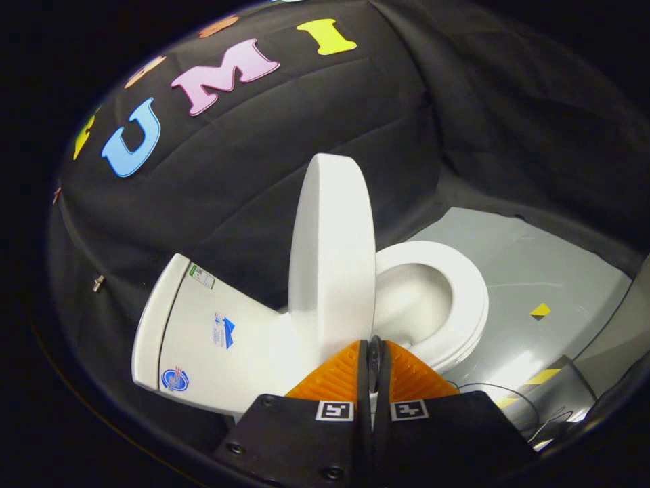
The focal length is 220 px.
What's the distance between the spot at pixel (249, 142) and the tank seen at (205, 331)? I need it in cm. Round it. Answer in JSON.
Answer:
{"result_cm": 67}
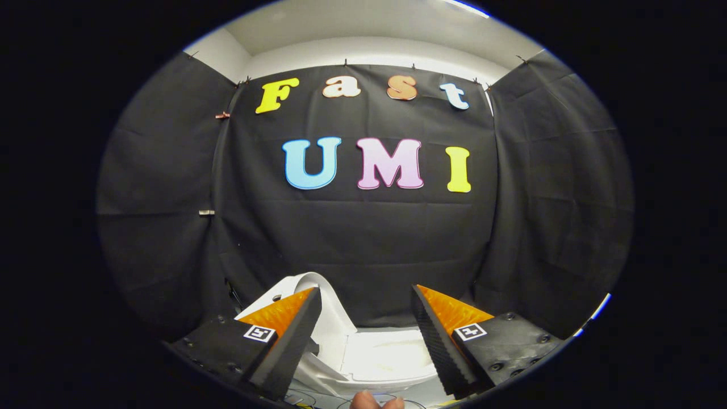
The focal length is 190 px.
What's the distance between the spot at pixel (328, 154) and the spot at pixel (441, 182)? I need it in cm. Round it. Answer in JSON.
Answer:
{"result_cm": 66}
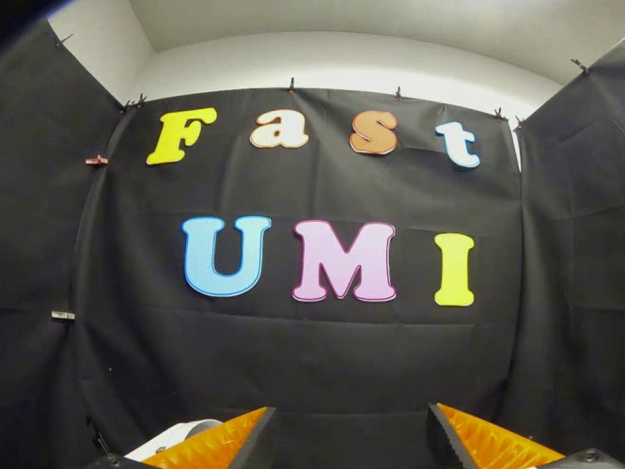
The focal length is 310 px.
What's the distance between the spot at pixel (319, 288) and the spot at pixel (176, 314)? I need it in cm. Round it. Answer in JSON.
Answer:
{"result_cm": 52}
